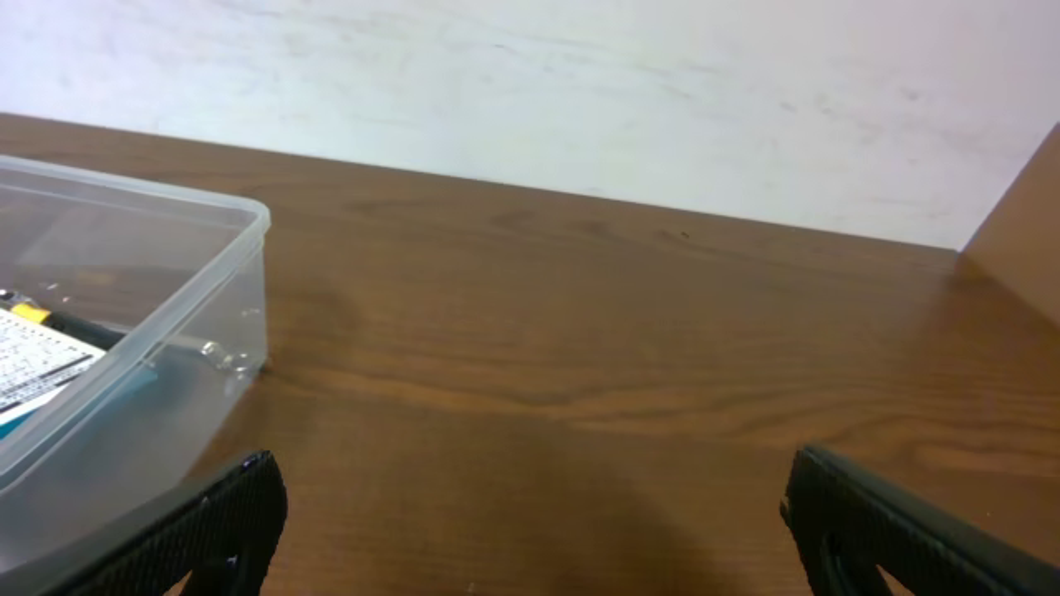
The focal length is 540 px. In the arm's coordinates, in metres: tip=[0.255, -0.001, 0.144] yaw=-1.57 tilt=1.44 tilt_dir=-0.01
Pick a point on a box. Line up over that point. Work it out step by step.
Box: pixel (130, 254)
Going straight down, the gripper lands: below the picture
Error right in the picture ≈ -0.215 m
Error up in the picture ≈ 0.200 m
Picture right, in the arm's axes = (cos(yaw), sin(yaw)) = (cos(-1.57), sin(-1.57)) = (0.001, -1.000)
Picture up, in the arm's axes = (-sin(yaw), cos(yaw)) = (1.000, 0.001)
Move = error right * picture right + error up * picture up = -0.215 * (0.001, -1.000) + 0.200 * (1.000, 0.001) = (0.200, 0.215) m
Goal = tip + move = (0.255, -0.001) + (0.200, 0.215) = (0.455, 0.214) m
Length of the move = sqrt(0.200^2 + 0.215^2) = 0.294 m
Lined up already (within 0.02 m)? 0.294 >= 0.02, so no
